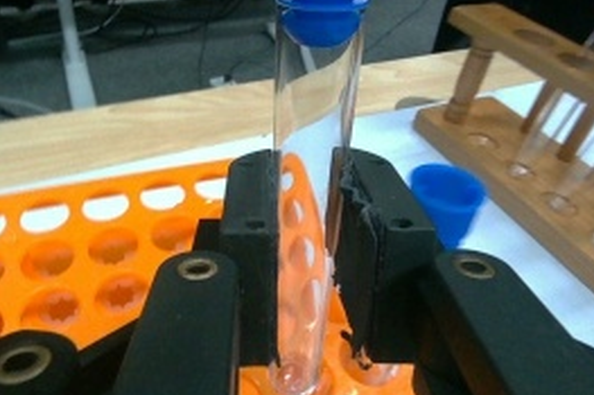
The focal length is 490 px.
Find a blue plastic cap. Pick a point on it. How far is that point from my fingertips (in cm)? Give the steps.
Where the fingertips would meet: pixel (301, 209), depth ≈ 11.4 cm
Blue plastic cap: pixel (448, 188), depth ≈ 10.7 cm
Forward = object depth - fingertip depth = 10.7 - 11.4 = -0.7 cm
Right of the fingertips ≈ 3.1 cm
Down from the fingertips ≈ -0.5 cm
Distance = √(forward² + right² + down²) = √((-0.7)² + 3.1² + (-0.5)²) = 3.2 cm
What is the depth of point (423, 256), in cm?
7.5
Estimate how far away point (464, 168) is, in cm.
30.0
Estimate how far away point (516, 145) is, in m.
0.304
